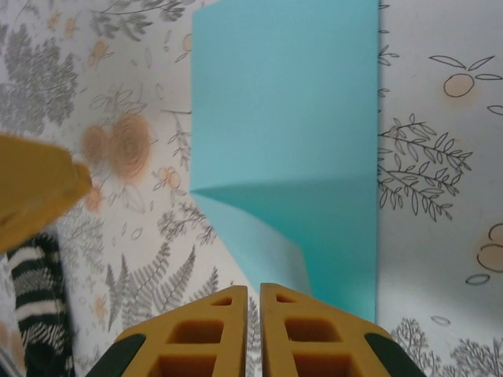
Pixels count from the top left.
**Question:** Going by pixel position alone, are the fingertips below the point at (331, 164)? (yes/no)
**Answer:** yes

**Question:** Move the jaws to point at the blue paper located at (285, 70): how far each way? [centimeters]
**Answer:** right by 1.5 cm; up by 5.8 cm

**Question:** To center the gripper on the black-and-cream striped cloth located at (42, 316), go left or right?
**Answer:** left

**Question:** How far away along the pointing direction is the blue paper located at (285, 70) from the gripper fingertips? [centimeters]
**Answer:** 8.0 cm

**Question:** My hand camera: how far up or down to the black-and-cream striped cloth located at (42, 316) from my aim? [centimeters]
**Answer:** down by 13.5 cm

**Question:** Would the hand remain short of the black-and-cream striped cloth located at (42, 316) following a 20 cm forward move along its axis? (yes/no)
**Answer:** no

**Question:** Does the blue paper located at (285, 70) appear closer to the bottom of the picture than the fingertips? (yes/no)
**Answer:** no

